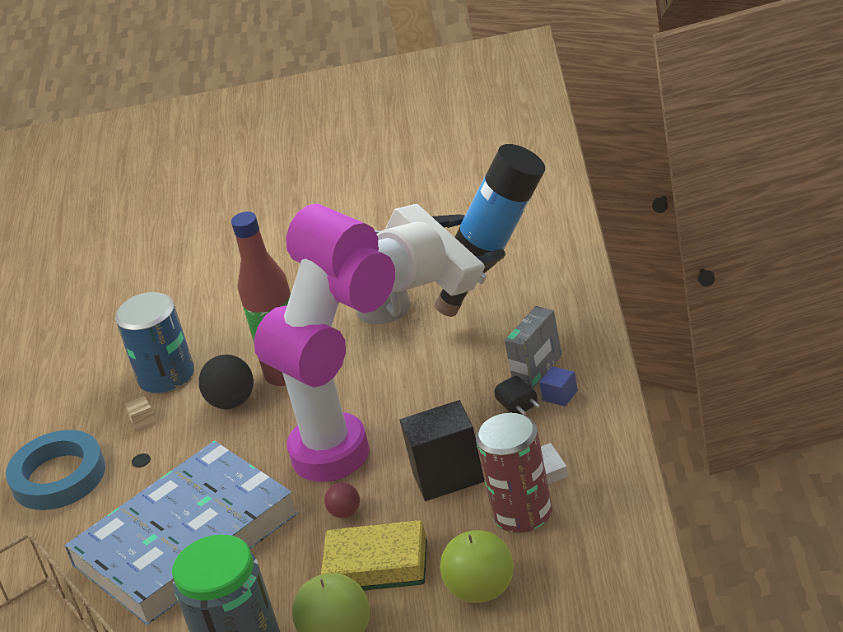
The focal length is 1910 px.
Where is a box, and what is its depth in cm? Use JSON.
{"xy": [533, 346], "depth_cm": 223.6}
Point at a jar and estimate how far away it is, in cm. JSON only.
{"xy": [222, 587], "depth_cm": 187.0}
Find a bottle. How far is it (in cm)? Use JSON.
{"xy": [496, 209], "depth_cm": 223.8}
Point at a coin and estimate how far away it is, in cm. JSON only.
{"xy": [141, 460], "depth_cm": 228.4}
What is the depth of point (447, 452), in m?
2.105
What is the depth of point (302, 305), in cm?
209.7
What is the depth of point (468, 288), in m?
2.211
